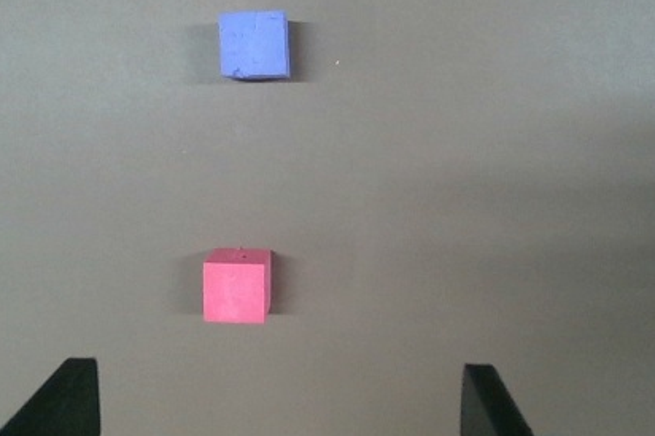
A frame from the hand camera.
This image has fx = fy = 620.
Question: So, is the red-pink cube seen at (236, 287) currently left of my fingers?
a) Yes
b) No
Answer: a) Yes

Question: left or right: which way must the purple cube seen at (253, 45) be moved to line up with the gripper?
a) left
b) right
Answer: b) right

Question: What vertical direction in the picture is the purple cube seen at (253, 45) from the red-pink cube seen at (236, 287), up or down?
a) down
b) up
Answer: b) up

